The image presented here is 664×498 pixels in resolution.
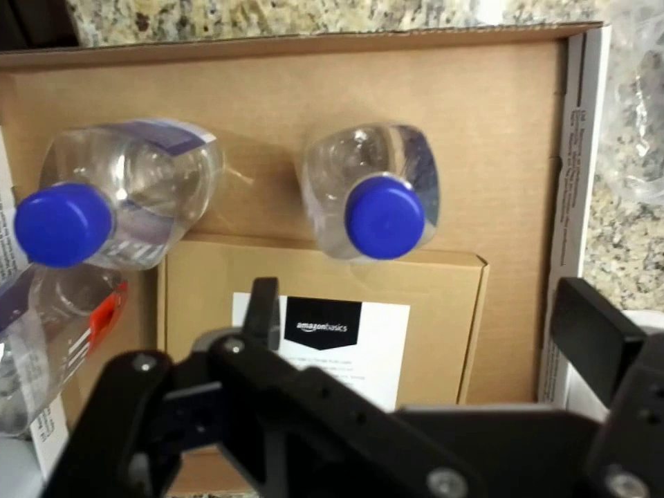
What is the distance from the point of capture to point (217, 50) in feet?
1.067

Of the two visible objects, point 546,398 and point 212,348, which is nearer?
point 212,348

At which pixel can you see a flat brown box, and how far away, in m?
(440, 310), 0.374 m

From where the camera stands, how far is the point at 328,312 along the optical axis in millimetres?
371

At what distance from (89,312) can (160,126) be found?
0.125m

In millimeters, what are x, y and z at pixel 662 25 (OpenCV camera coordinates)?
(223, -151, 345)

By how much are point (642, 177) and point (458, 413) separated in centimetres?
35.4

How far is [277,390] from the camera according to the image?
92 mm

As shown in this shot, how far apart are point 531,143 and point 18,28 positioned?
3.957ft

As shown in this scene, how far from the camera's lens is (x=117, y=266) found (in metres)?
0.241

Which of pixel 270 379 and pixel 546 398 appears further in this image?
pixel 546 398

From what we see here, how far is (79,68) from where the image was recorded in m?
0.340

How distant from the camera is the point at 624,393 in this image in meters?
0.093

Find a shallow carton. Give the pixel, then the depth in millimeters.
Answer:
(267, 83), 347 millimeters

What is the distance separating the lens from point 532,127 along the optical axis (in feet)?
1.188

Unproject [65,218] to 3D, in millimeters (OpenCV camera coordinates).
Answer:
(-99, -11, 186)

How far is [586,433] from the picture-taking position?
9.2 cm

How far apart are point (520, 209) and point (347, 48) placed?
172 mm
